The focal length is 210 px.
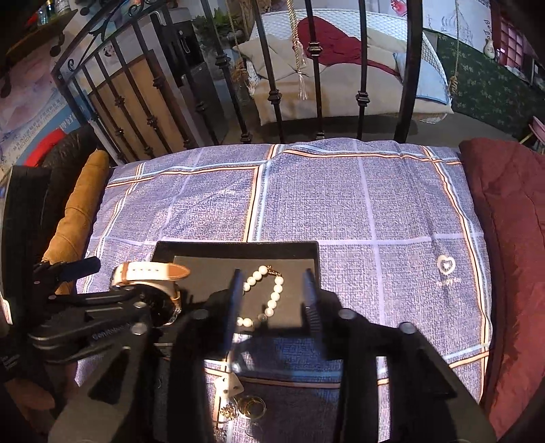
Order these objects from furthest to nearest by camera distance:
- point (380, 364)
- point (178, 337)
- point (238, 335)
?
point (238, 335) → point (380, 364) → point (178, 337)

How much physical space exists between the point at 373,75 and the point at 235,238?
1.16 metres

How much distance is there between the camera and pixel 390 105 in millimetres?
767

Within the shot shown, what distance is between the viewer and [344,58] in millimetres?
902

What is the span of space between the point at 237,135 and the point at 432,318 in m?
1.39

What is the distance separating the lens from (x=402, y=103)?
0.39 metres

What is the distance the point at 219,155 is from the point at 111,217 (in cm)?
26.9

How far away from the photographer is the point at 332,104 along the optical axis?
849 mm

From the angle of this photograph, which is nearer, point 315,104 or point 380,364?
point 380,364

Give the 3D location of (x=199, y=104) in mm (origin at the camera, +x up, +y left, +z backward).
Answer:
(342, 212, -522)

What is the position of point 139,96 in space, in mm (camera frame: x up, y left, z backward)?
(417, 446, -512)

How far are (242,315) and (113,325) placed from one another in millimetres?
150

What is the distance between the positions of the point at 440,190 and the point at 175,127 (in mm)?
767

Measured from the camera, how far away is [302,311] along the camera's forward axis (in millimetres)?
209

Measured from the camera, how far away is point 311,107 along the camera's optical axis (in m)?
0.88

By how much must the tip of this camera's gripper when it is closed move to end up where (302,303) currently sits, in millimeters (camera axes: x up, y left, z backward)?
(-54, -33, -85)

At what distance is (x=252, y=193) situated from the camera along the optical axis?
1.030ft

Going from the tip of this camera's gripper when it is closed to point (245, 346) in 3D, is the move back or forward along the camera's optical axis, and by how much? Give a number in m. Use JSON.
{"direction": "forward", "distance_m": 0.066}

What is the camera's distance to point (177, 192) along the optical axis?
347mm

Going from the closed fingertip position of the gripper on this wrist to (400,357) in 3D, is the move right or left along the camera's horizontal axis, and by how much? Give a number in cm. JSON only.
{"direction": "right", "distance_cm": 4.7}

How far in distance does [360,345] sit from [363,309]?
158 mm

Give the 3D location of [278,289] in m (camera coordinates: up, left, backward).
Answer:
(-0.076, -0.007, -0.221)

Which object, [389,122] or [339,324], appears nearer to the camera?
[339,324]

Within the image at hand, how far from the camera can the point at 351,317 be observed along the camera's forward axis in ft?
0.26

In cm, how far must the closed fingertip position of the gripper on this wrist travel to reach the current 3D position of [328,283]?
11.7

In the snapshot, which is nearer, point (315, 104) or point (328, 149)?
point (328, 149)

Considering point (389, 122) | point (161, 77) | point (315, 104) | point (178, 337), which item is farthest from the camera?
point (389, 122)
